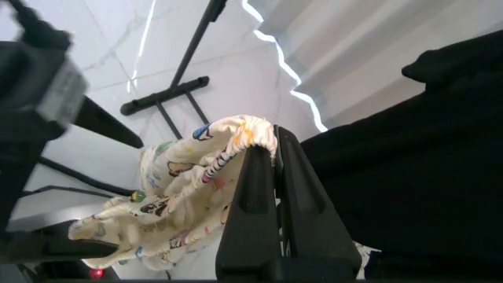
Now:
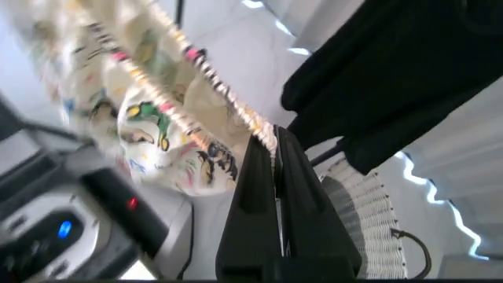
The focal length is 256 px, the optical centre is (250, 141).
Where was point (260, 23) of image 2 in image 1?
[268, 57]
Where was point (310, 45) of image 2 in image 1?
[315, 94]
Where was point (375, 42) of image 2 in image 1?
[424, 158]
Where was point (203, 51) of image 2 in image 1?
[206, 78]
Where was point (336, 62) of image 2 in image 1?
[367, 154]
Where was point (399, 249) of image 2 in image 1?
out of view
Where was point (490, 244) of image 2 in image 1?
out of view
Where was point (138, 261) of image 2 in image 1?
out of view
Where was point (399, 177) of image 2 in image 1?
hidden
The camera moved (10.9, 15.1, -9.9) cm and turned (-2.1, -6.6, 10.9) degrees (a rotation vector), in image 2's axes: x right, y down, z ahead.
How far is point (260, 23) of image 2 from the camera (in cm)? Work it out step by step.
Same point in image 1: (268, 57)
Lens distortion: small
Without the rotation = (268, 57) rotated by (2.1, 6.6, -10.9) degrees = (281, 41)
Parallax in x = 281 - 260 = 21 px
Pixels from centre = 281 - 250 = 31 px
Depth = (focal length * move right - pixels from centre * move ahead) / parallax = (256 * 10.9 - 31 * (-9.9)) / 21 = (2790.4 - (-306.9)) / 21 = 3097.3 / 21 = 147.5 cm
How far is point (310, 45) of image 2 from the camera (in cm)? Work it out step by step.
Same point in image 1: (315, 94)
Lens distortion: small
Without the rotation = (315, 94) rotated by (2.1, 6.6, -10.9) degrees = (336, 68)
Parallax in x = 336 - 310 = 26 px
Pixels from centre = 336 - 250 = 86 px
Depth = (focal length * move right - pixels from centre * move ahead) / parallax = (256 * 10.9 - 86 * (-9.9)) / 26 = (2790.4 - (-851.4)) / 26 = 3641.8 / 26 = 140.1 cm
